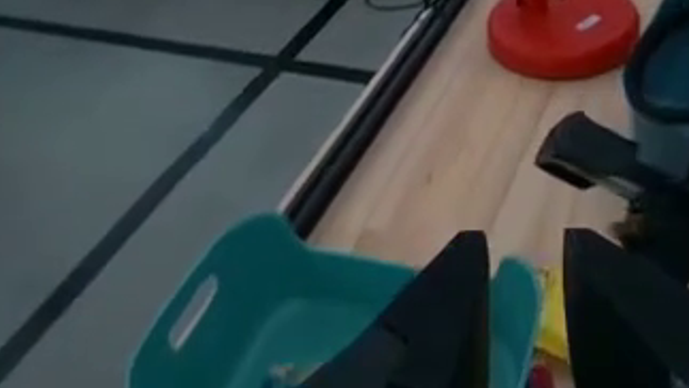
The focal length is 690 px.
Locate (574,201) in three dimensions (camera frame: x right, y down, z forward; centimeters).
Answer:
(17.3, 0.6, 50.1)

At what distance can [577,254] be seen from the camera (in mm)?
92

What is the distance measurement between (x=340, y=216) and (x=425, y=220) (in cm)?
6.8

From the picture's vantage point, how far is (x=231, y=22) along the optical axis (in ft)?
8.142

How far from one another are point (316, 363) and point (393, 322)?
38.8 cm

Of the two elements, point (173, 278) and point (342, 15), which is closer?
point (173, 278)

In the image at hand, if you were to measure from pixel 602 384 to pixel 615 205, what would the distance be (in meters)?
0.441

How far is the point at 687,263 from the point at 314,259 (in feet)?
0.814

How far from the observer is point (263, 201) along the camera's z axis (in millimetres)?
1798

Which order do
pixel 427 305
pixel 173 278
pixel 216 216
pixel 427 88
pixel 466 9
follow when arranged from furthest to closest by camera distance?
pixel 216 216, pixel 173 278, pixel 466 9, pixel 427 88, pixel 427 305

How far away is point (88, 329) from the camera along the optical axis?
5.366 ft

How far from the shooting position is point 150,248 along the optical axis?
5.812 ft

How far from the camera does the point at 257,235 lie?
45.4 centimetres

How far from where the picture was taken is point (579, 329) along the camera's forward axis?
0.297 ft

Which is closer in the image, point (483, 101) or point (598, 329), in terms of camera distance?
point (598, 329)

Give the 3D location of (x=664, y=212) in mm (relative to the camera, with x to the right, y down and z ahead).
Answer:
(133, 8, 272)

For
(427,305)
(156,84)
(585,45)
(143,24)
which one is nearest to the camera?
(427,305)

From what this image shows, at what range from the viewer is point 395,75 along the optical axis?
2.095 feet

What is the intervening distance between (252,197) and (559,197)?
136.3 cm

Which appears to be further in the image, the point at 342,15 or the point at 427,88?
the point at 342,15

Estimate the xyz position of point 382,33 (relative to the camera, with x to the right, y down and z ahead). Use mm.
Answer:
(128, -528, 2246)

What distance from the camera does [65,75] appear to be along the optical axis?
8.012 ft

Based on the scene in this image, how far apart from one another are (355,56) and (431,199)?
1696mm
